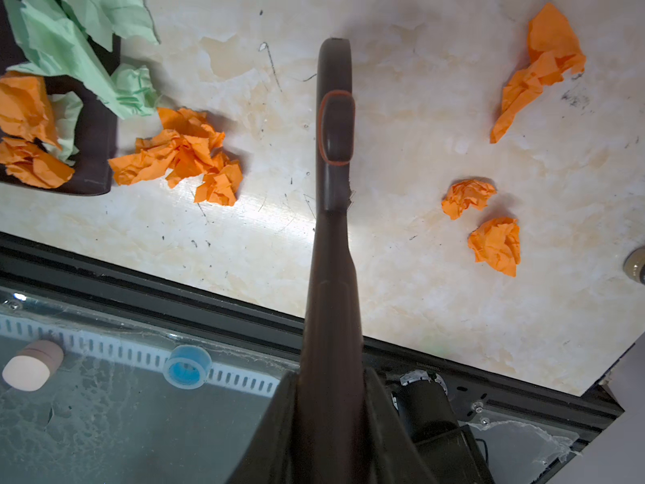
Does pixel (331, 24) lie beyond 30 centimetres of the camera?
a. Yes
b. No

b

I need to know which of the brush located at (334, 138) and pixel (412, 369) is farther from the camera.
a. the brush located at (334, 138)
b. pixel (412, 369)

b

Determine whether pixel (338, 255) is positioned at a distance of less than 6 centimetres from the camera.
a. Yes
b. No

b

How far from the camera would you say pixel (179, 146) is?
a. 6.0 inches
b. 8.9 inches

b

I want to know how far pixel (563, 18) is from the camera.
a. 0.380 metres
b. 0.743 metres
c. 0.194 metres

c

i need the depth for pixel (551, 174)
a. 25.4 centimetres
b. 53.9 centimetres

a

